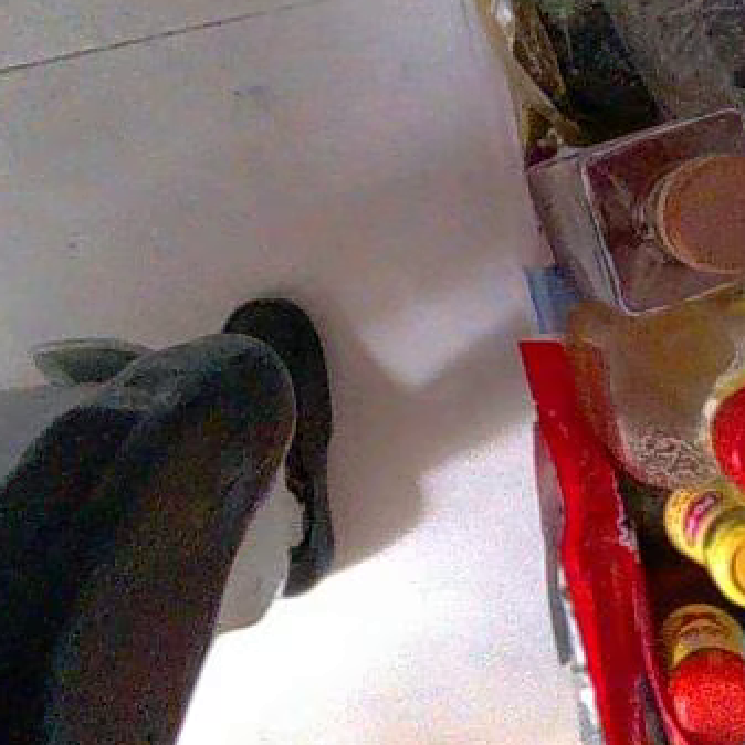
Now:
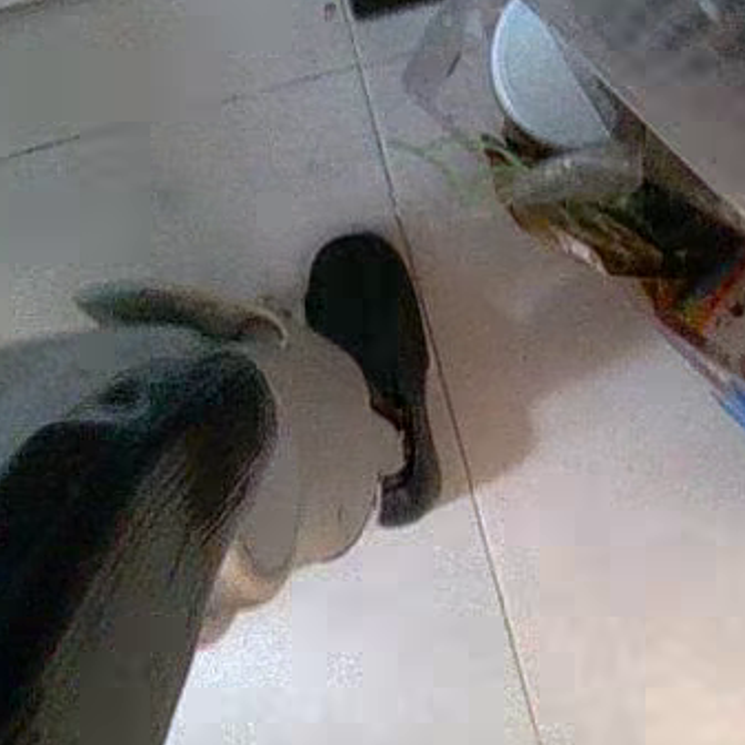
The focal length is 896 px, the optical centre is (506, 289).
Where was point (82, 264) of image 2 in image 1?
[170, 162]
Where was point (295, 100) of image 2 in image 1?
[393, 2]
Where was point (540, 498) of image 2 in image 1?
hidden
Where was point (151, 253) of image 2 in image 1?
[242, 153]
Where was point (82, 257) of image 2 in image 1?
[171, 156]
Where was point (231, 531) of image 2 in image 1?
on the gripper
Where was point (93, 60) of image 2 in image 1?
out of view
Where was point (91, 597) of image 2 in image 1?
on the gripper
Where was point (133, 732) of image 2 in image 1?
on the gripper
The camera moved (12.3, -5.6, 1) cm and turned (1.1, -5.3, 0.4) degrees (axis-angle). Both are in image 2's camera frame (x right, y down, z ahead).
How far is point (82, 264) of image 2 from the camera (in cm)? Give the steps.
Match in image 1: (170, 162)
Lens distortion: small
With the camera's turn undone = (170, 162) rotated by (-1.1, 5.3, -0.4) degrees = (262, 185)
Parallax in x = 262 - 82 = 180 px
Pixels from centre = 262 - 506 = -244 px
Depth = (focal length * move right - pixels from centre * move ahead) / parallax = (896 * 12.3 - (-244) * 1) / 180 = (11020.8 - (-244)) / 180 = 11264.8 / 180 = 62.6 cm
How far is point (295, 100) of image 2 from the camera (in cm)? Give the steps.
Match in image 1: (393, 2)
Lens distortion: small
With the camera's turn undone = (393, 2) rotated by (-1.1, 5.3, -0.4) degrees = (475, 23)
Parallax in x = 475 - 295 = 180 px
Pixels from centre = 475 - 506 = -31 px
Depth = (focal length * move right - pixels from centre * move ahead) / parallax = (896 * 12.3 - (-31) * 1) / 180 = (11020.8 - (-31)) / 180 = 11051.8 / 180 = 61.4 cm
